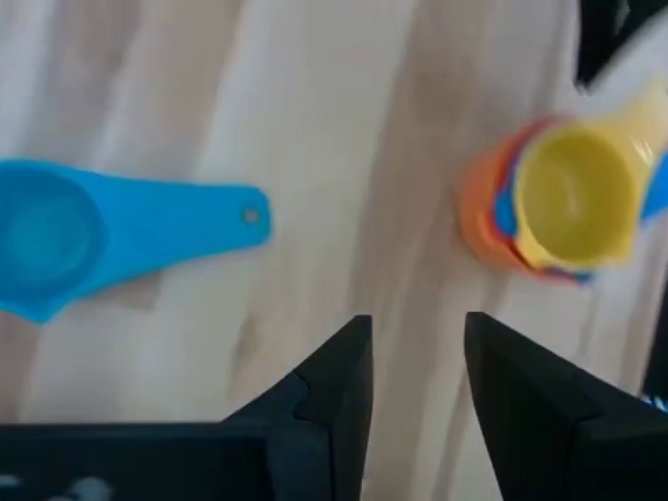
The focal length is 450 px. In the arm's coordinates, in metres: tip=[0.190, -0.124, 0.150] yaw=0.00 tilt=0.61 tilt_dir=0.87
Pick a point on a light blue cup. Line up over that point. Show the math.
Light blue cup: pixel (54, 251)
Where the gripper would land: (285, 318)
Offset right in the image ~ -0.107 m
Offset up in the image ~ 0.032 m
Image right, in the arm's axes = (cos(yaw), sin(yaw)) = (cos(0.00), sin(0.00)) = (1.000, 0.000)
Image up, in the arm's axes = (-sin(yaw), cos(yaw)) = (0.000, 1.000)
Move = offset right * image right + offset up * image up = -0.107 * (1.000, 0.000) + 0.032 * (0.000, 1.000) = (-0.107, 0.032) m
Target = tip + move = (0.190, -0.124) + (-0.107, 0.032) = (0.083, -0.092) m
Length of the move = sqrt((-0.107)**2 + 0.032**2) = 0.112 m
Already lined up (within 0.02 m)? 0.112 >= 0.02, so no
